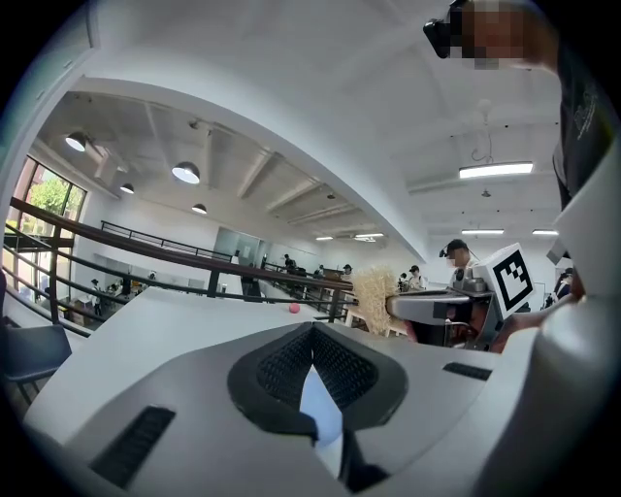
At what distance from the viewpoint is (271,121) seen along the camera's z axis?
3.502ft

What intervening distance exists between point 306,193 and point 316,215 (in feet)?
4.323

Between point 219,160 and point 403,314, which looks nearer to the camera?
point 403,314

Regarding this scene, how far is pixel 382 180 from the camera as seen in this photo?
2379 millimetres

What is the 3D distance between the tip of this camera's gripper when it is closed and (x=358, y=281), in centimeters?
11.4

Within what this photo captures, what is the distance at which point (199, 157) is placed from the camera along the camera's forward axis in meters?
3.384

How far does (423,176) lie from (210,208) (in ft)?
23.892

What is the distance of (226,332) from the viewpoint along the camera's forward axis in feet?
1.640

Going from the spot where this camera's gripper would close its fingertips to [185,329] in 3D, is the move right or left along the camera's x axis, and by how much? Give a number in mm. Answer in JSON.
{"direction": "left", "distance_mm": 466}

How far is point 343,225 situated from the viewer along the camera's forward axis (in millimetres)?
6464

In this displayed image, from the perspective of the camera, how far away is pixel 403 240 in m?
3.008

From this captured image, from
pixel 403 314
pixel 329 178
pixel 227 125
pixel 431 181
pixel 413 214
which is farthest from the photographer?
pixel 413 214

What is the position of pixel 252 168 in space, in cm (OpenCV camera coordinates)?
(-176.6, -255.2, 402.3)

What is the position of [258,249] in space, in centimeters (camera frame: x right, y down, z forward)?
(-240.3, -3.5, 665.3)

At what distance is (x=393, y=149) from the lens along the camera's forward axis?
2.285 metres

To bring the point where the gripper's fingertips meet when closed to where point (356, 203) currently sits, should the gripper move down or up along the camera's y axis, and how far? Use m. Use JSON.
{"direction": "up", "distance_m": 0.750}

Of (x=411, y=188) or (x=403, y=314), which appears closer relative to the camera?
(x=403, y=314)

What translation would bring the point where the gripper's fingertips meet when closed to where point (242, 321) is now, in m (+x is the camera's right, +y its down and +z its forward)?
(-0.339, 0.295, 0.529)

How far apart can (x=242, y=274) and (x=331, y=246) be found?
6.519 meters

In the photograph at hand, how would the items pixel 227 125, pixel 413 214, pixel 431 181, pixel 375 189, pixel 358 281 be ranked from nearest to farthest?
pixel 358 281 → pixel 227 125 → pixel 375 189 → pixel 431 181 → pixel 413 214

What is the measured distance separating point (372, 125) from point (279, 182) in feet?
11.148

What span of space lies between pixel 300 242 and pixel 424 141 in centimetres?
603.0

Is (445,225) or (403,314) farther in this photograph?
(445,225)

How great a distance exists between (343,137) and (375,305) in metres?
2.311

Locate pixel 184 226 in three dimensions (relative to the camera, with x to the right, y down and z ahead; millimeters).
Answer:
(-5070, -979, 4854)

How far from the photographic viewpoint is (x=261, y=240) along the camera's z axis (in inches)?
263.24

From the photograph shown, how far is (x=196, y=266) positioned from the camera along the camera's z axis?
844 millimetres
